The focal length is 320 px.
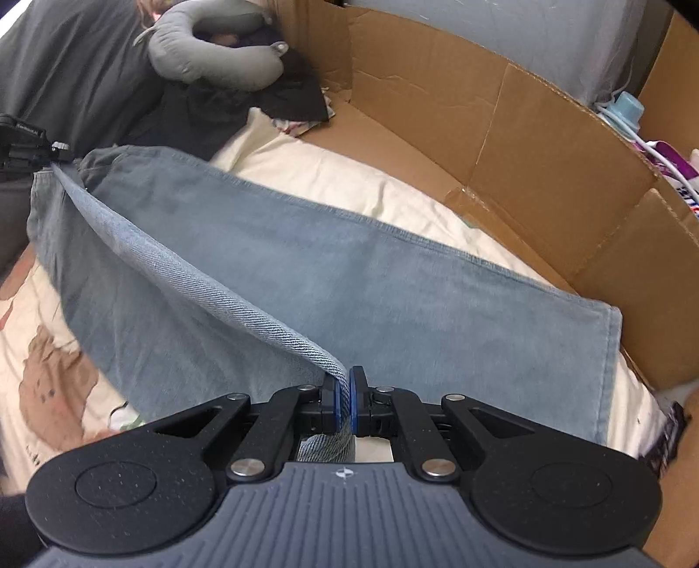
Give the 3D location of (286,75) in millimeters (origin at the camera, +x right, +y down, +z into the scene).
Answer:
(-113, -455, 543)

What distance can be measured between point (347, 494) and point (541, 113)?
0.44 m

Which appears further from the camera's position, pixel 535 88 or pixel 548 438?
pixel 535 88

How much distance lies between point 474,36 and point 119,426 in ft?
2.44

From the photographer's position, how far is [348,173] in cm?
46.8

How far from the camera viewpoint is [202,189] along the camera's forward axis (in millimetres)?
438

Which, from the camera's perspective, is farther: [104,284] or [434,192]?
[434,192]

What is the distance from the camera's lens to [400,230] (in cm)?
40.6

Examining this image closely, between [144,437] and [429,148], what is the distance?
571 mm

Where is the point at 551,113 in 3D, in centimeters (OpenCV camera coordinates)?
(25.6, -22.4, 28.5)

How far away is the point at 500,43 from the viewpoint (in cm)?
31.4

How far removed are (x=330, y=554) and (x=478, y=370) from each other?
327 mm

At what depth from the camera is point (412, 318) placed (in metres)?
0.36

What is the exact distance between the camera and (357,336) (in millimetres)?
352

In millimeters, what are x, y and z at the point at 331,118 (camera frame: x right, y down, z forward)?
(-20, -350, 565)

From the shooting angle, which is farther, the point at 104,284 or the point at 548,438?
the point at 104,284

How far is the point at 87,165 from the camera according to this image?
1.502ft

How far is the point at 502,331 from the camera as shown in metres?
0.35

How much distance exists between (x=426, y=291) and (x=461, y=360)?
0.299ft

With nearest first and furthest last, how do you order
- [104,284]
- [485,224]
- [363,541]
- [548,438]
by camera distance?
[363,541], [548,438], [104,284], [485,224]

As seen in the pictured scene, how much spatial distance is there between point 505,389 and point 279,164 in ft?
1.51

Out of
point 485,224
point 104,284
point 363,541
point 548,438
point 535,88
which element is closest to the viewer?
point 363,541

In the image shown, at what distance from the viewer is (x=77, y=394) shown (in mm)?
343
